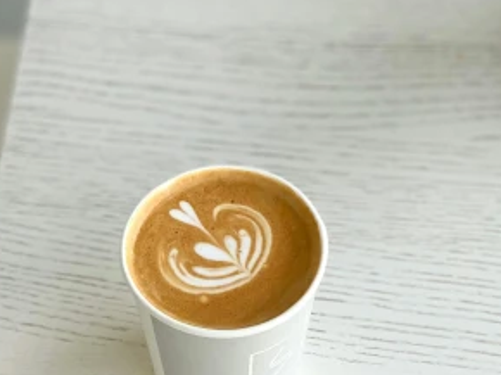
The extra depth of point (x=341, y=177) over the white paper cup at (x=225, y=355) is 12.6 cm.
Going straight from the cup rim at (x=225, y=330) to the white paper cup at (x=225, y=355) covers 1.6 cm.
The distance from the camera to the cup rim at (x=225, y=330) is 81.7 cm.
The camera sees point (x=360, y=263) at a depth of 92.9 cm.
